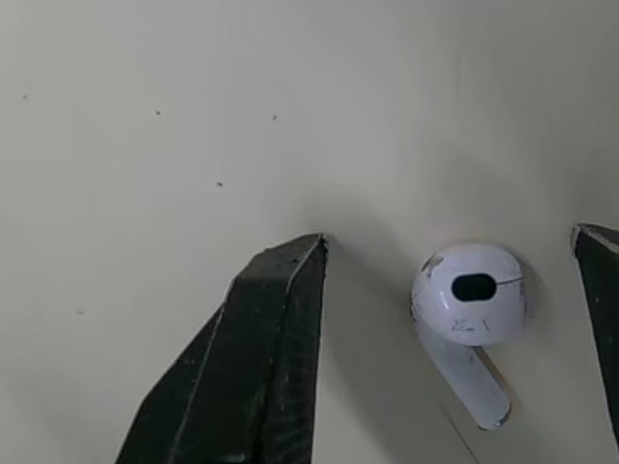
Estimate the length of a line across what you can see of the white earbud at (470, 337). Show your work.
Real span ≈ 1.5 cm
Edges: (419, 337), (513, 337)
Span in pixels = 513 - 419 = 94 px
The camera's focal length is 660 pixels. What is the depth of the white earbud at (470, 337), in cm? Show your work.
Depth = focal length · real span / span in pixels = 660 · 1.5 / 94 = 10.5 cm
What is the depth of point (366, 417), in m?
0.110
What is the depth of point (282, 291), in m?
0.076
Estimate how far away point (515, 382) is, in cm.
10.8
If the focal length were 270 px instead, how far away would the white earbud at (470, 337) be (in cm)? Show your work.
Depth = focal length · real span / span in pixels = 270 · 1.5 / 94 = 4.3 cm
